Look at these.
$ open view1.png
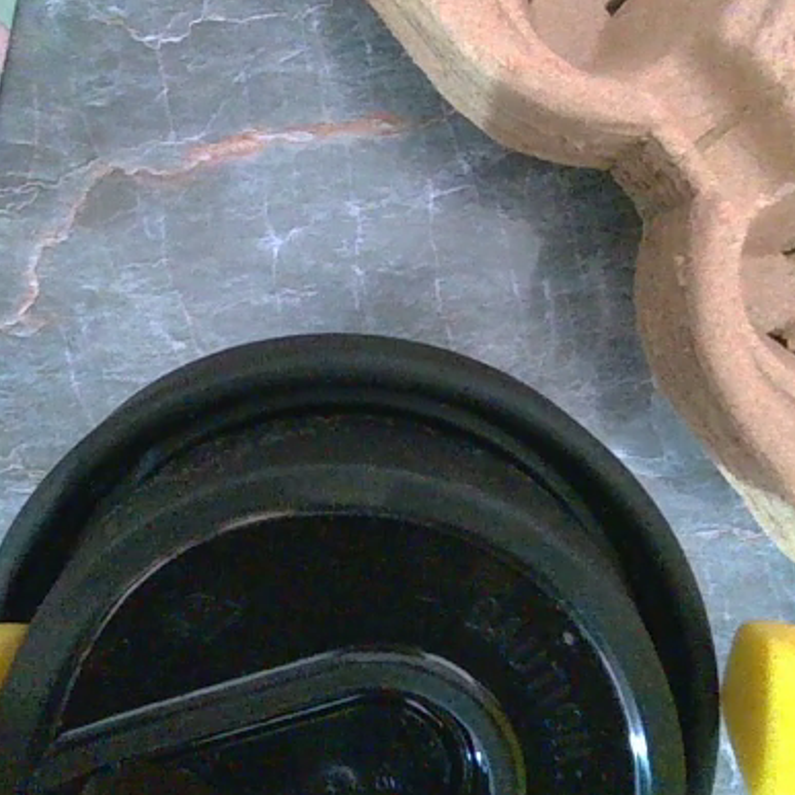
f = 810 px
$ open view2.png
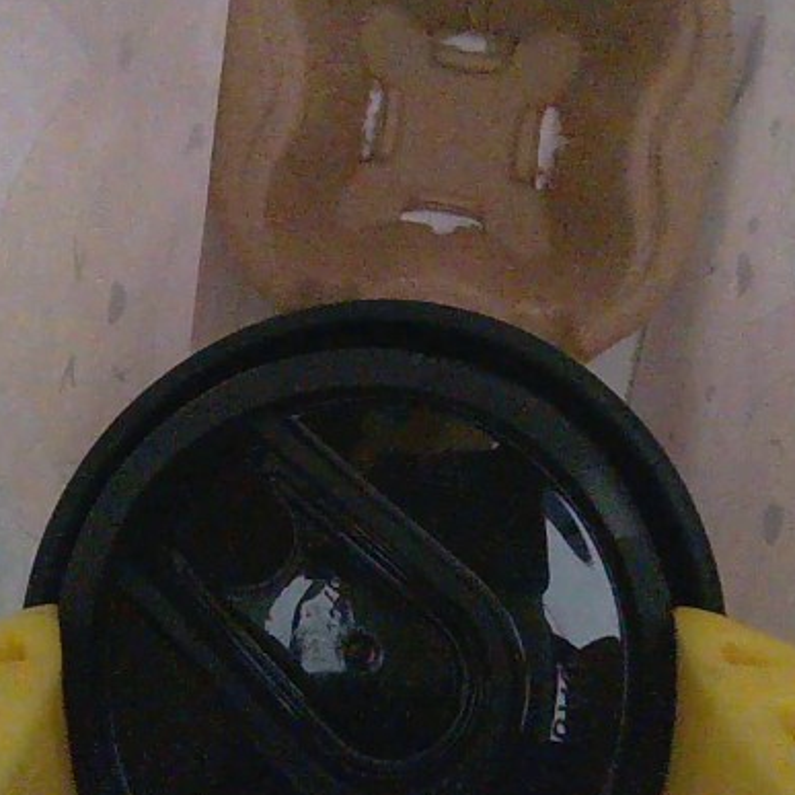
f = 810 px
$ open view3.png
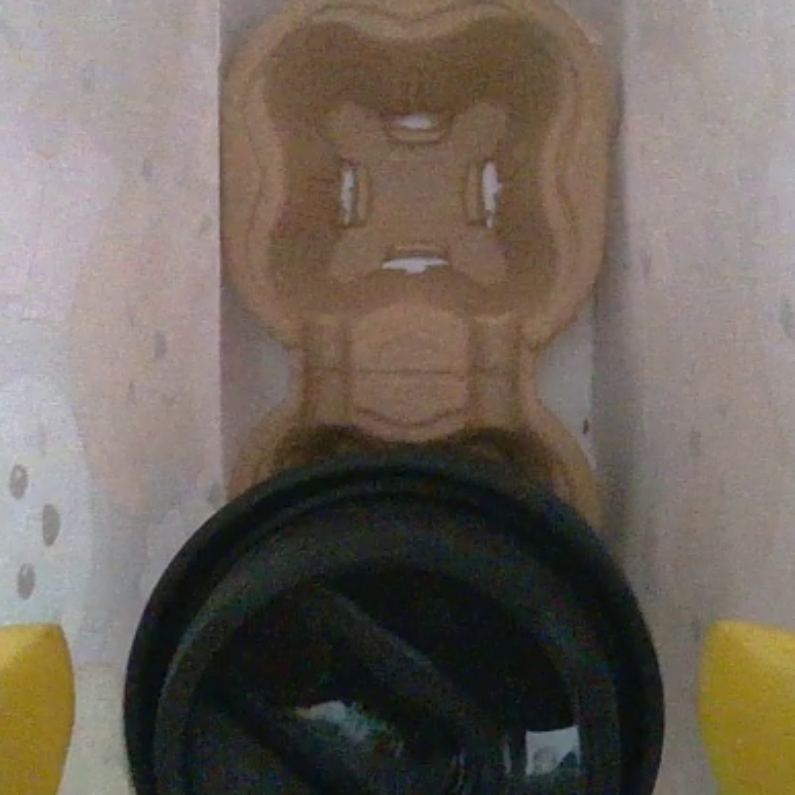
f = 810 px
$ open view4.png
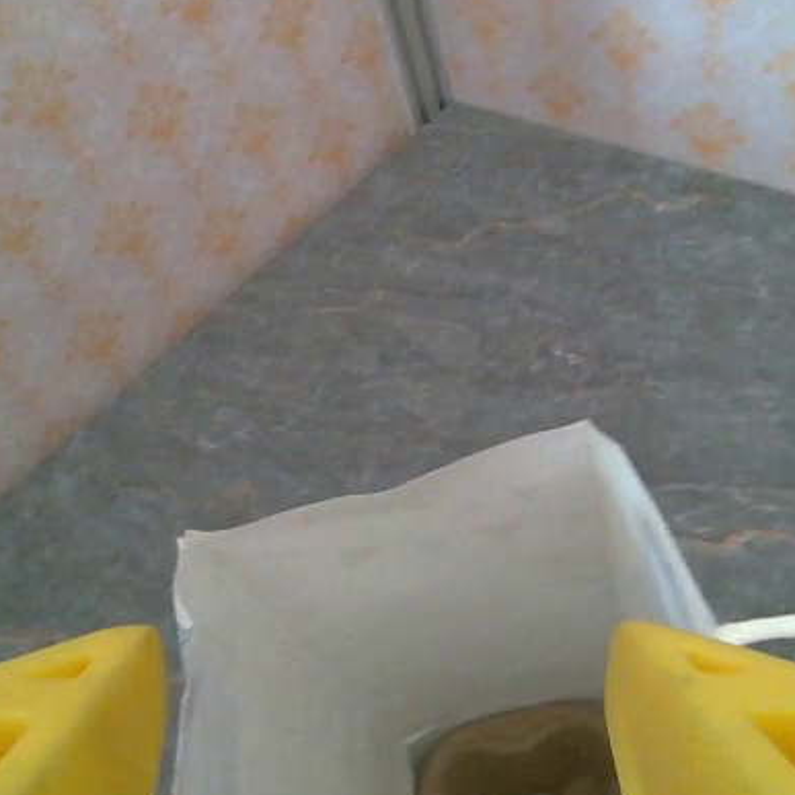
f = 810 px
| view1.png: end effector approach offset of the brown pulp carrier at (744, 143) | 67 millimeters |
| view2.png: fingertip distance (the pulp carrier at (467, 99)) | 154 millimeters |
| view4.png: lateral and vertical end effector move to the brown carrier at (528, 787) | Right by 69 millimeters, down by 273 millimeters |
